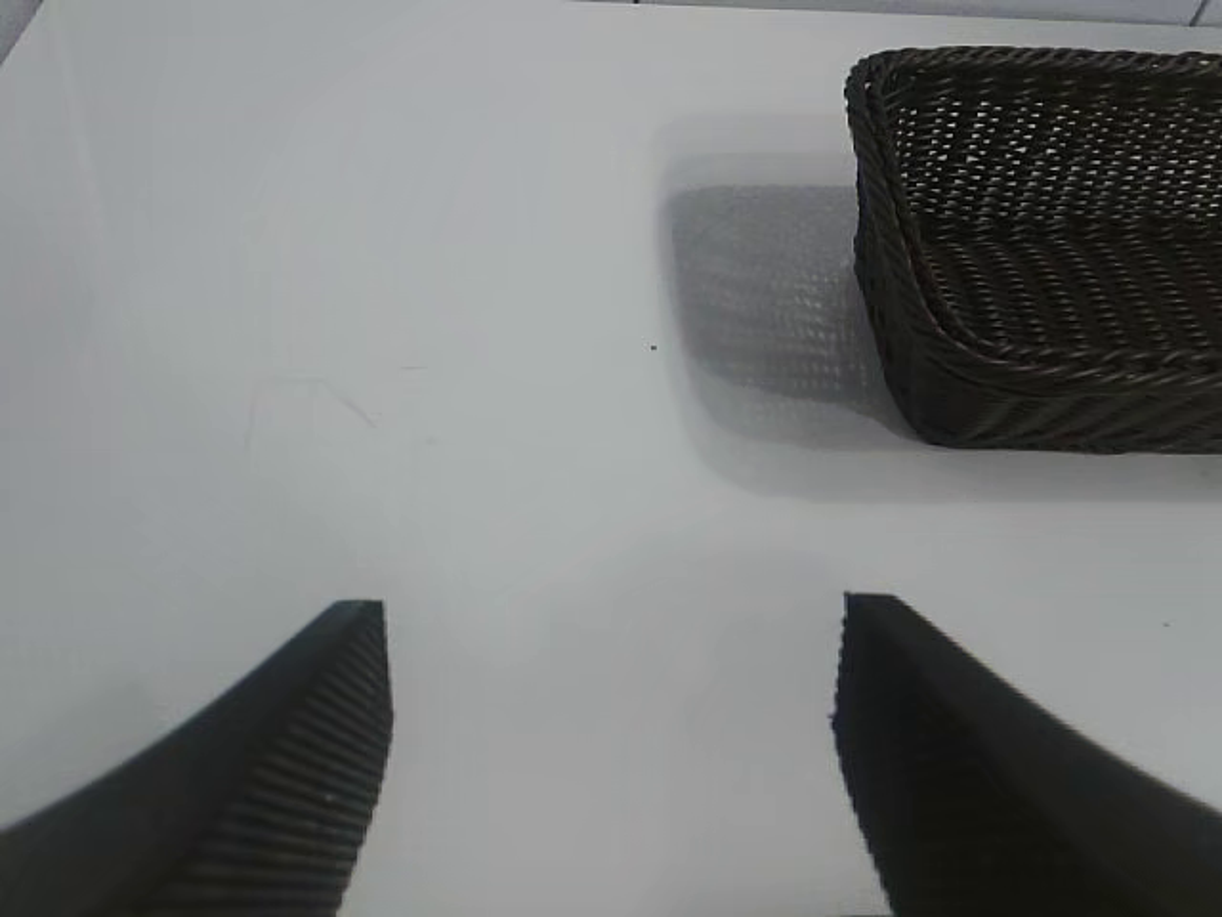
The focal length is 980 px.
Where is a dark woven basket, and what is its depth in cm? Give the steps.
Position in the image: (1041, 186)
Edge pixels: (1033, 50), (1033, 447)
Size in pixels = 447 − 50 = 397 px
Physical size ≈ 18.6 cm
Distance from the camera = focal length × physical size / size in pixels = 980 × 18.6 / 397 = 45.9 cm
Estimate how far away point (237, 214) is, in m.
0.509
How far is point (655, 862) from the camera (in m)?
0.332
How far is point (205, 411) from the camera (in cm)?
43.1
